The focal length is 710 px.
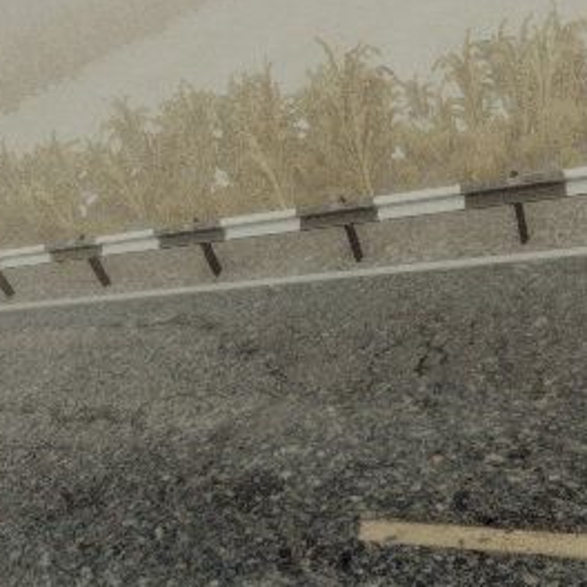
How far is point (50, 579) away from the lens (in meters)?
5.90

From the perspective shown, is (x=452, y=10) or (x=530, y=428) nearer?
(x=530, y=428)

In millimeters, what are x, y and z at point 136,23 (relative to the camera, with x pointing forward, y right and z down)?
(27666, -6058, -10367)

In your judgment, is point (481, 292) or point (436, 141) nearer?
point (481, 292)

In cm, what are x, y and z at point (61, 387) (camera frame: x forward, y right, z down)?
(832, -274, 113)

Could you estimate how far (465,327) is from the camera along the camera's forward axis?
6.88 m

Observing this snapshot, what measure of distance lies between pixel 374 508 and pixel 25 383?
5.13 meters

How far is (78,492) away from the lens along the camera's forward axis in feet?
21.9

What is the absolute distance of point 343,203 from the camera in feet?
27.0

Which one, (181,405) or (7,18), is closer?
(181,405)

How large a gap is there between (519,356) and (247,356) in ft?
9.29

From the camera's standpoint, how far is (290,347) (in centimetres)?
753

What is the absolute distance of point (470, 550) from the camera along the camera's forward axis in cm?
486

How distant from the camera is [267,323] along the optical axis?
808cm

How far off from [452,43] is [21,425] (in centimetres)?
1364

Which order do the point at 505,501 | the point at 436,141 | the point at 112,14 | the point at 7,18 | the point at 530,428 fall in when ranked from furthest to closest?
the point at 7,18, the point at 112,14, the point at 436,141, the point at 530,428, the point at 505,501

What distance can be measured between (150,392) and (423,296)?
10.2ft

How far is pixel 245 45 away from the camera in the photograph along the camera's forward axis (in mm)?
23901

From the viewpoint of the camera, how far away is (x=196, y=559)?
557 cm

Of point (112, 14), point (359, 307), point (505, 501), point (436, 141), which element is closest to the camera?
point (505, 501)

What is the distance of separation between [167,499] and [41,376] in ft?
10.8

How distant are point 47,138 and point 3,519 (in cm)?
1778

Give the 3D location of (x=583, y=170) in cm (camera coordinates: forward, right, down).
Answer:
(711, 287, -121)
